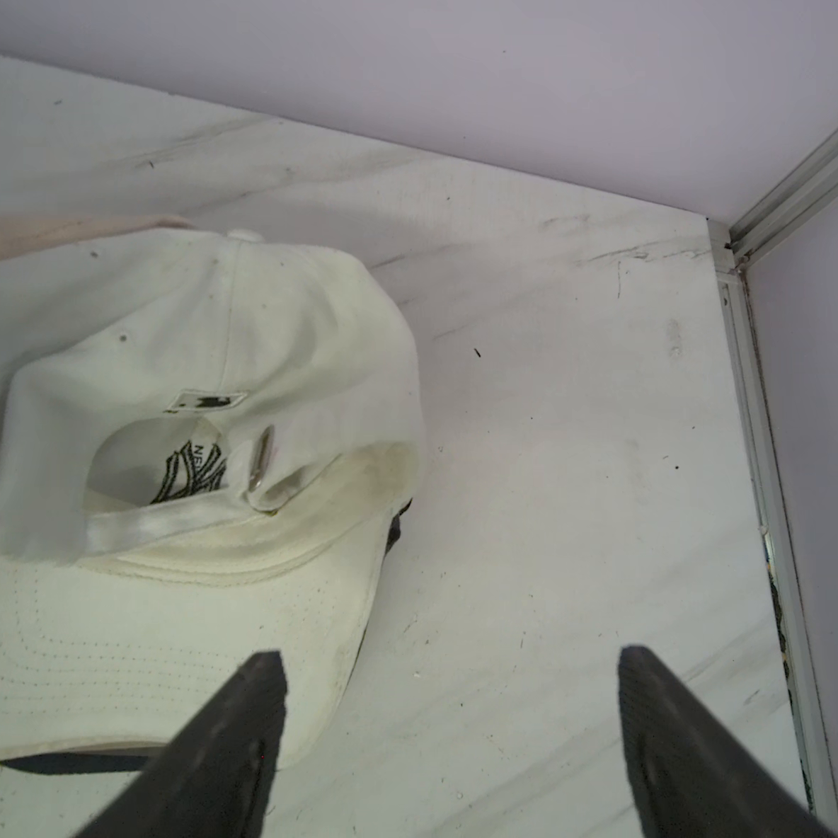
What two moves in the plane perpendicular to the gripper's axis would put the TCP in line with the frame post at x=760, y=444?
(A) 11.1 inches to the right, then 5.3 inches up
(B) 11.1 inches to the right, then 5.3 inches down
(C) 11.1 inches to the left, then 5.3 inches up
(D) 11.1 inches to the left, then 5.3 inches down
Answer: B
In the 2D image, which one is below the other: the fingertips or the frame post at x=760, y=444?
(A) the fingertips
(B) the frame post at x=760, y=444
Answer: A
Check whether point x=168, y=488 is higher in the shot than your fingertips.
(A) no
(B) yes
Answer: B
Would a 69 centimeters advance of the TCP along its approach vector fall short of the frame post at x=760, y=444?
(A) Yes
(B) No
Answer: B
